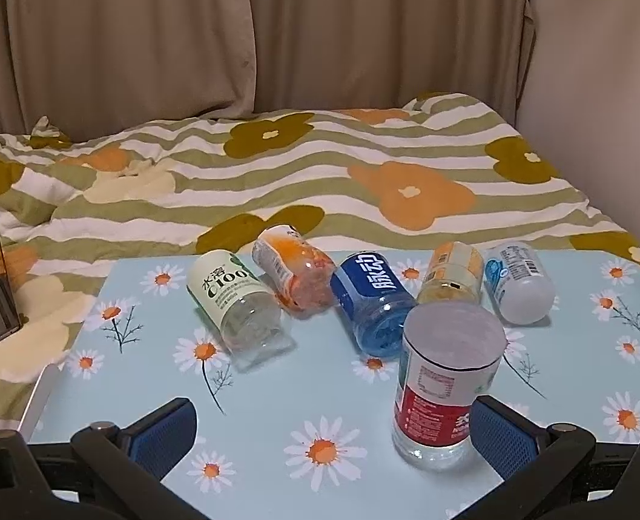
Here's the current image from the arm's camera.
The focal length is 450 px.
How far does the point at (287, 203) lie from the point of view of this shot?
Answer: 93.0cm
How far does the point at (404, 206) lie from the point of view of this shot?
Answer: 95.3cm
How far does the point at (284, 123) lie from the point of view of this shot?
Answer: 129.2cm
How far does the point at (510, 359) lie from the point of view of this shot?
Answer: 39.3cm
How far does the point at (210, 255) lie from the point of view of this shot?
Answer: 42.9cm
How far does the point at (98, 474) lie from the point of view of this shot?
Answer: 7.1cm
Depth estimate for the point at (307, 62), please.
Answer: 146.0cm
